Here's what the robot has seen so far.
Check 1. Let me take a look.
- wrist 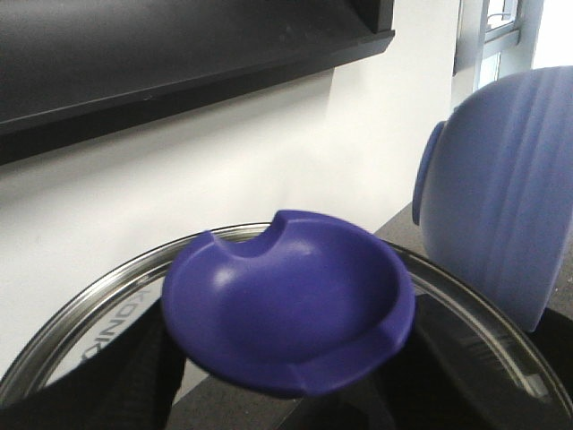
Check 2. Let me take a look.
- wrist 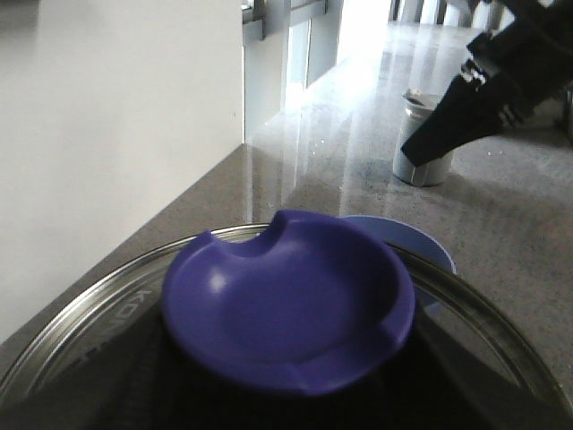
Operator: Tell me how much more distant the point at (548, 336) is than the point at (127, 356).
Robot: 0.345 m
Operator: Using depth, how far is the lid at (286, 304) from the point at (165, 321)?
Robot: 0.029 m
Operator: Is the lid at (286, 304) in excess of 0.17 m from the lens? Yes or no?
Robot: No
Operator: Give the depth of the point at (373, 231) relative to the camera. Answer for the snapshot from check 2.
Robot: 0.483 m
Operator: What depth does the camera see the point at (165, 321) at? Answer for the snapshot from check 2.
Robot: 0.097 m
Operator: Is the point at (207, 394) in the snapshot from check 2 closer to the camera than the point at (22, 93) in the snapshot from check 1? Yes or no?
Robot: Yes
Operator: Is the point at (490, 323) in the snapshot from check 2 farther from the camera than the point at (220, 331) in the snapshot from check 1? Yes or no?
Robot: Yes
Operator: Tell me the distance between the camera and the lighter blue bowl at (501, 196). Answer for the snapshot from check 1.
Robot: 0.211 m
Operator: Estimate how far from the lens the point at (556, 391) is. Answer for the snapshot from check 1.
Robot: 0.072 m
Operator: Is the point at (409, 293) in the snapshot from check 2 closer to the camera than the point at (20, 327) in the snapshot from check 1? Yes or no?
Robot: Yes
